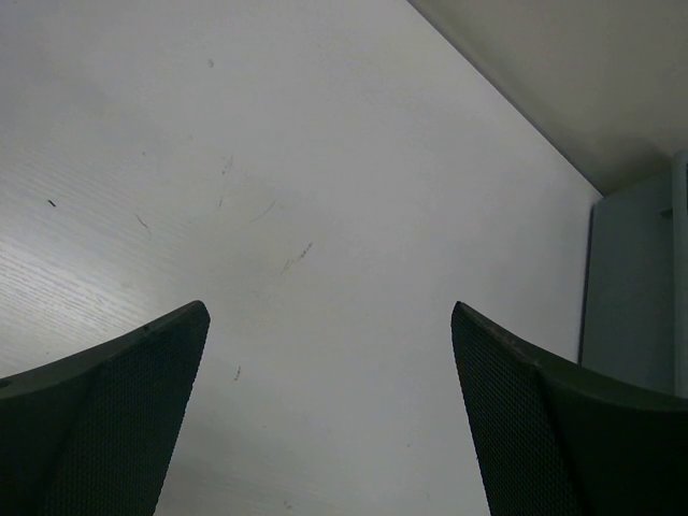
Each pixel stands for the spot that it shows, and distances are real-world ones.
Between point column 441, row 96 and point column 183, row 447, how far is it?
19.8 inches.

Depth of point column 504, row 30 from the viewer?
23.1 inches.

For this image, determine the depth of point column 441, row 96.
22.1 inches.

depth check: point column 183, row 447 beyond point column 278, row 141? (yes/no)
No.

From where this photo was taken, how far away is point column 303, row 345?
15.3 inches.

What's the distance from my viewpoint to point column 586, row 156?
28.8 inches.

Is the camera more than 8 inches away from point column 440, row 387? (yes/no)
Yes.

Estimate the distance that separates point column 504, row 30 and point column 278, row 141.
15.6 inches.

